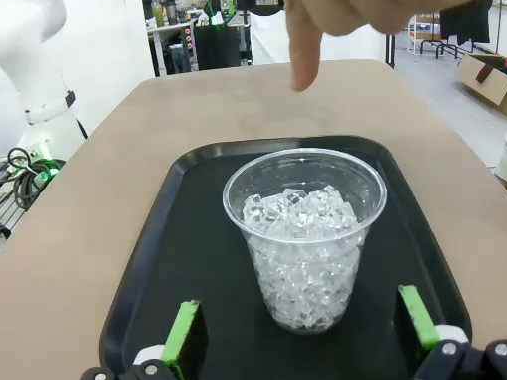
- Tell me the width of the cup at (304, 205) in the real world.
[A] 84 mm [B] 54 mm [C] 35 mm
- A
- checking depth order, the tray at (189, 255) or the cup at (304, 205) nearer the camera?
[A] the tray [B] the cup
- B
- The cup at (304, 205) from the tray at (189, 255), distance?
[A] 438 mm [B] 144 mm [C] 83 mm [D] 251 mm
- B
